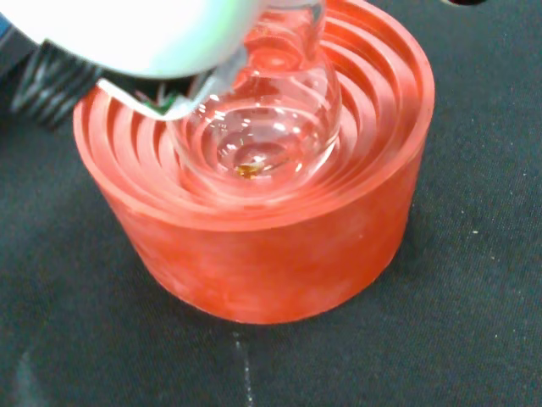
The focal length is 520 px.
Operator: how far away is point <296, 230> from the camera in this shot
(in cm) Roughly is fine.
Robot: 11 cm
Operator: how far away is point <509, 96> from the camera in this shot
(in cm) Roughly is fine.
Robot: 20 cm
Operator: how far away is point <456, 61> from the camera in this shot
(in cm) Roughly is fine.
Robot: 21 cm
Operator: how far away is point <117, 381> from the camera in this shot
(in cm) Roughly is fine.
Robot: 14 cm
